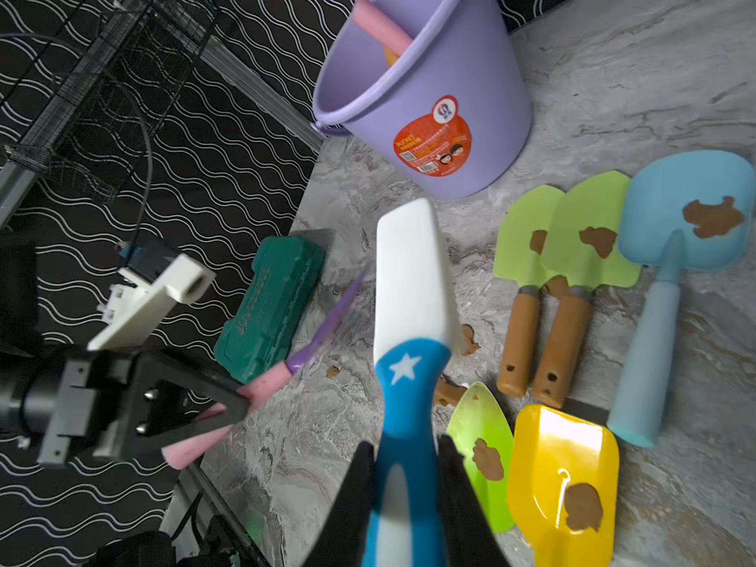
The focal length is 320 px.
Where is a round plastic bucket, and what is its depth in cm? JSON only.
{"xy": [442, 111], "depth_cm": 28.6}
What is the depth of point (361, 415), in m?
0.38
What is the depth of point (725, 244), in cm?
21.3
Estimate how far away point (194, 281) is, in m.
0.26
